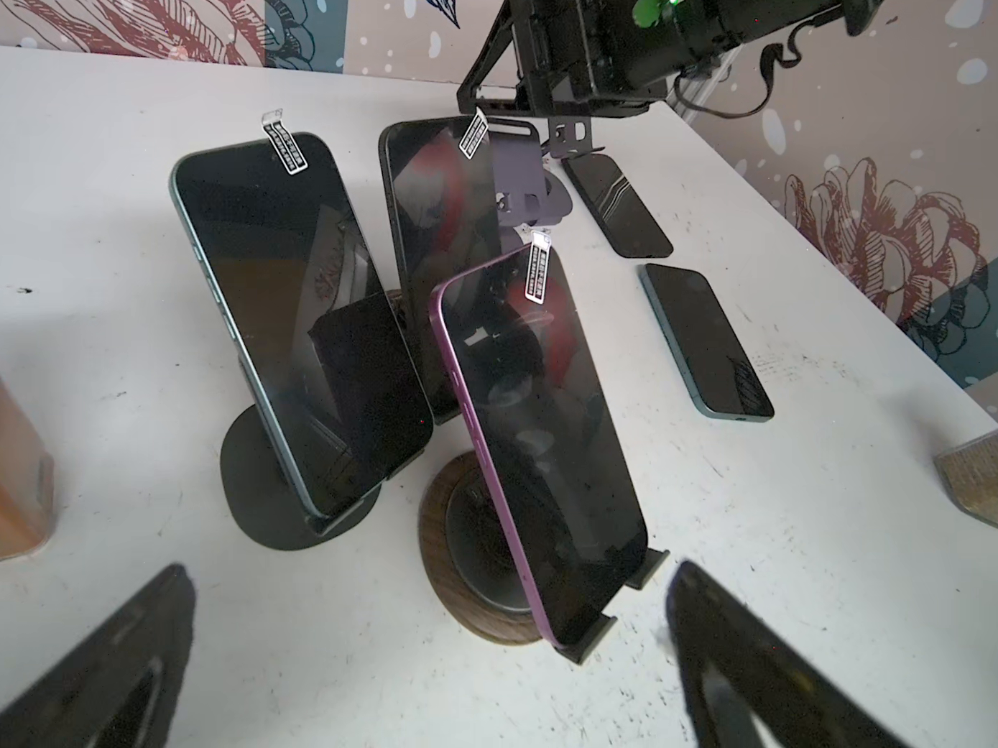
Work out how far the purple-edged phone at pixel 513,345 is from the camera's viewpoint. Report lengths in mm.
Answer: 195 millimeters
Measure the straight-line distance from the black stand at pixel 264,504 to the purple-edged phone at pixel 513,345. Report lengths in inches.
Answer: 5.9 inches
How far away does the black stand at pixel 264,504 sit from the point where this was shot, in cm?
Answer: 24.5 centimeters
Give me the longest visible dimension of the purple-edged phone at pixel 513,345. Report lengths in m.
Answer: 0.149 meters
